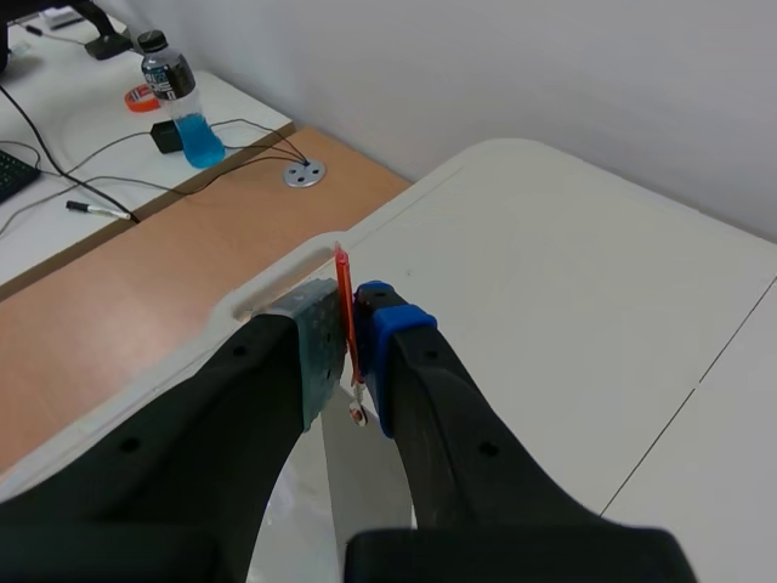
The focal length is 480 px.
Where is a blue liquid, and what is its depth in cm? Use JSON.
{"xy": [203, 148], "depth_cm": 84.6}
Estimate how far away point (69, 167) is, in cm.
89.7
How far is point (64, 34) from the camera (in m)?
1.32
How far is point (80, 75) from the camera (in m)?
1.15
